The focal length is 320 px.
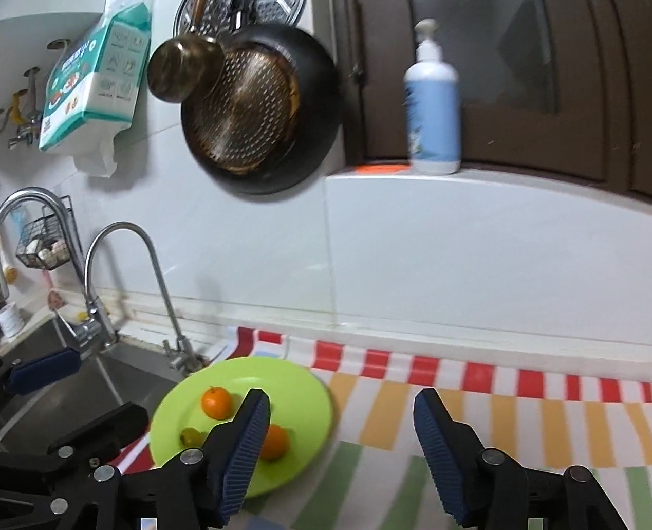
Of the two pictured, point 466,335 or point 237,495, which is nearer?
point 237,495

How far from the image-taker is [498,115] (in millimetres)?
327

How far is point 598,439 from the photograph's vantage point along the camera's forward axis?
22.2 centimetres

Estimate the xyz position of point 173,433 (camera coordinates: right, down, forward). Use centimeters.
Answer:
(-18.3, 19.0, 30.2)

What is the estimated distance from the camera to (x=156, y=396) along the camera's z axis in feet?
1.334

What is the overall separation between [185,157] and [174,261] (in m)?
0.187

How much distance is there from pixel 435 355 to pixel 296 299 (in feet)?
0.684

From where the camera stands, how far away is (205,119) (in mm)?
344

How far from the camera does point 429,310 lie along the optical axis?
1.263 ft

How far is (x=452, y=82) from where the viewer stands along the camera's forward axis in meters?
0.286

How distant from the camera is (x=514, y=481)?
0.053 m

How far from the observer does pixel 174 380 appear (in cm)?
43.9

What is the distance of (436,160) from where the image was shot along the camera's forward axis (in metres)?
0.326

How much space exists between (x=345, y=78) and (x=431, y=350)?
1.232ft

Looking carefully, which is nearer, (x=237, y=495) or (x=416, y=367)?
(x=237, y=495)

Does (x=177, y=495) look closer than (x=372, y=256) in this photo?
Yes

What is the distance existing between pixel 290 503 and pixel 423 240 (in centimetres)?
31.4

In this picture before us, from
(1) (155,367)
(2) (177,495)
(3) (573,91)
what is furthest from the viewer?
(1) (155,367)

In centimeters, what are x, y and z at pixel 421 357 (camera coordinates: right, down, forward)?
(12.5, 12.0, 39.0)

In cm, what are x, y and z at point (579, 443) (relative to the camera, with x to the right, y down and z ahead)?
(28.8, 19.0, 22.8)

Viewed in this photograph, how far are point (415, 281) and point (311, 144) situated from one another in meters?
0.204

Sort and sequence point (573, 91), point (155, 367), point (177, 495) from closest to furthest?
1. point (177, 495)
2. point (573, 91)
3. point (155, 367)

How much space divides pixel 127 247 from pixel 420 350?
577 millimetres
